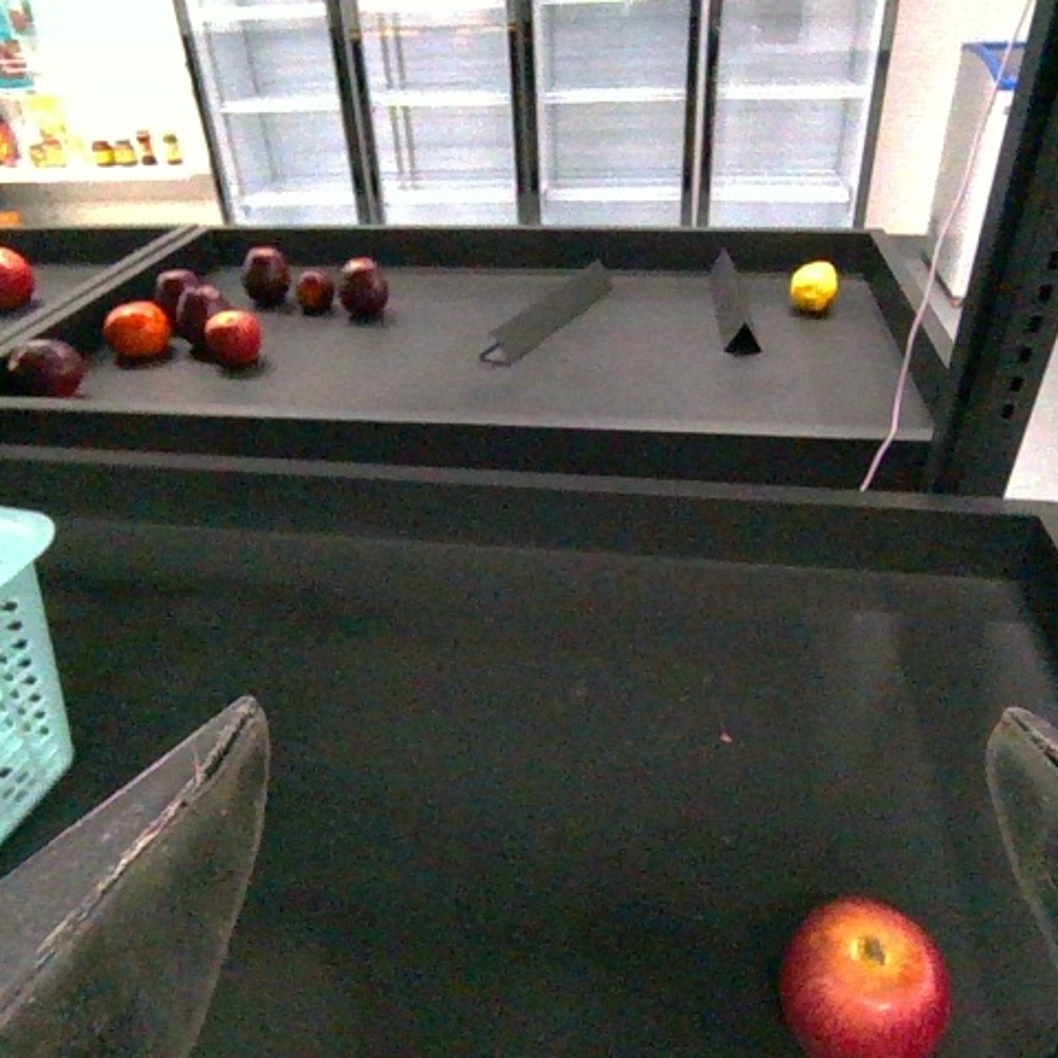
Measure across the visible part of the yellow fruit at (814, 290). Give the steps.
Physical size: about 8.5 cm
Edge pixels: (814, 261), (814, 316)
Apparent size = 316 - 261 = 55 px
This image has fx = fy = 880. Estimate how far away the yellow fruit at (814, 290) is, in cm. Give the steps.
Depth = focal length * physical size / apparent size = 880 * 8.5 / 55 = 136.0 cm
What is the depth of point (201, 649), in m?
0.718
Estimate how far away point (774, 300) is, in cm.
138.4
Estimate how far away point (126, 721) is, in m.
0.645
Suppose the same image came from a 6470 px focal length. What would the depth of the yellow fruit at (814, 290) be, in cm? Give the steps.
Depth = focal length * physical size / apparent size = 6470 * 8.5 / 55 = 999.9 cm
